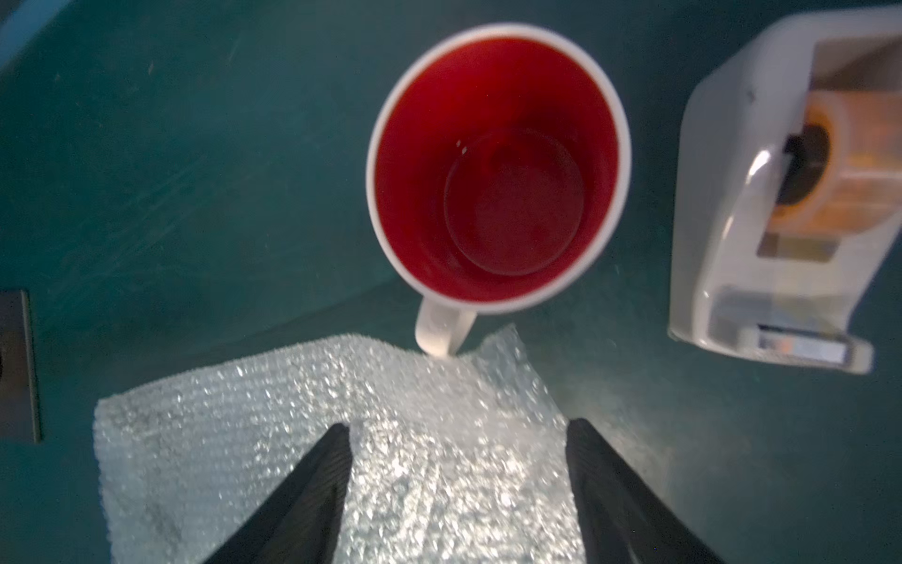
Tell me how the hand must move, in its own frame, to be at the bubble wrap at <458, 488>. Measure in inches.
right by 0.2, down by 4.2 and forward by 2.2
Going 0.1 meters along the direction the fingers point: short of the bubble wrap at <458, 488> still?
Nope
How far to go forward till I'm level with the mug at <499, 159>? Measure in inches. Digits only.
4.7
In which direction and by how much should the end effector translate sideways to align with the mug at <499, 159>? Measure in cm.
right by 2.7
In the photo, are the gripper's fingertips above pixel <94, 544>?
Yep
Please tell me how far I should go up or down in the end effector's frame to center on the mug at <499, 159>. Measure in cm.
up by 6.4
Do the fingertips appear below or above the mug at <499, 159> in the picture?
Below
